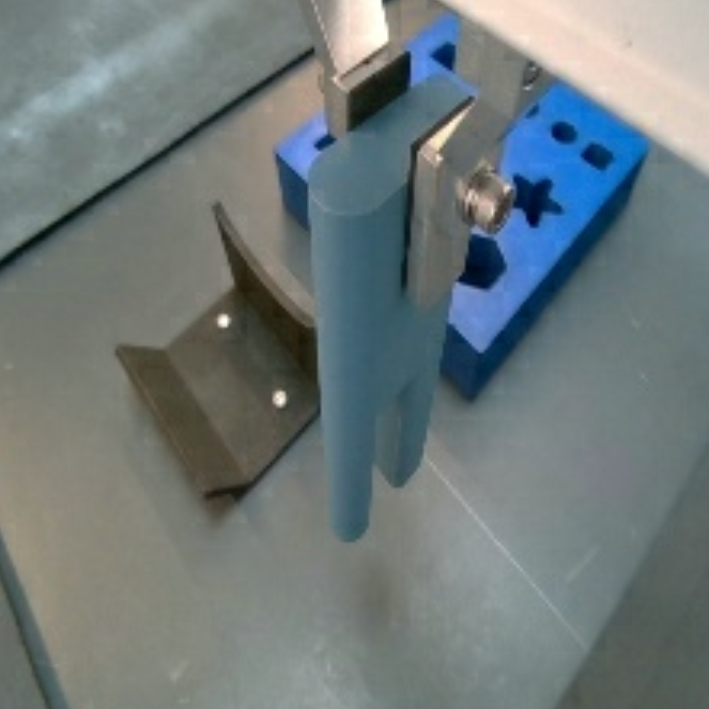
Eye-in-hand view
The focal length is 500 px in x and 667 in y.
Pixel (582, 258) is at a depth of 16 inches.
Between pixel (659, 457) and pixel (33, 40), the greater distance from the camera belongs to pixel (33, 40).
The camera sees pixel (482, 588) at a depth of 12 inches.
